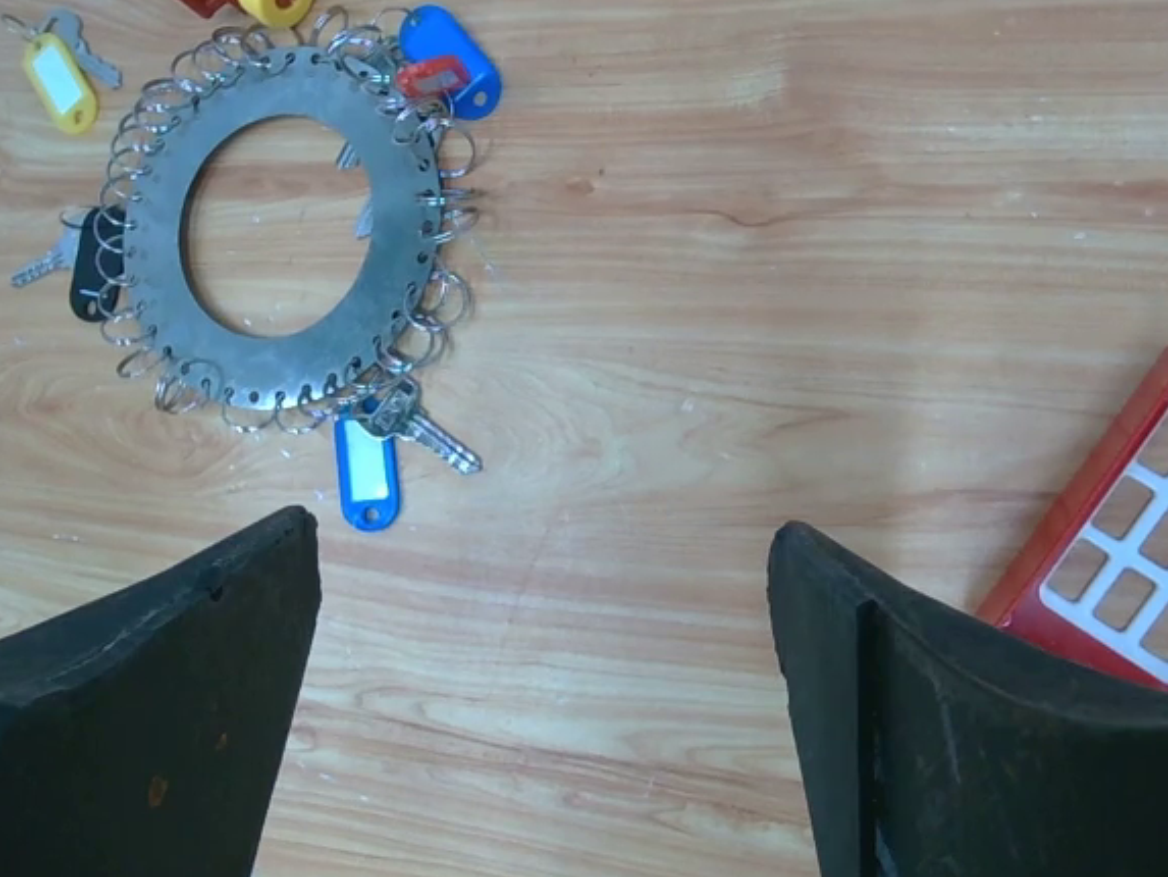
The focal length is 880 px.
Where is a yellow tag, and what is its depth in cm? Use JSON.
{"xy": [54, 72], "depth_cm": 37.0}
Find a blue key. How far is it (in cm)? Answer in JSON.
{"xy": [431, 33], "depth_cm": 31.4}
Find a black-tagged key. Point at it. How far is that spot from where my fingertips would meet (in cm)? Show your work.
Where the fingertips would meet: at (541, 531), depth ≈ 14.9 cm
Black-tagged key: at (96, 262), depth ≈ 35.8 cm
Forward = object depth − fingertip depth = 35.8 − 14.9 = 20.9 cm
Right of the fingertips ≈ -19.1 cm
Down from the fingertips ≈ -8.5 cm
Straight-line distance = √(forward² + right² + down²) = √(20.9² + (-19.1)² + (-8.5)²) = 29.6 cm
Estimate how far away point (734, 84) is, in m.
0.289
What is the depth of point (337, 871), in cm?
31.5
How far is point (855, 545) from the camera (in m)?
0.270
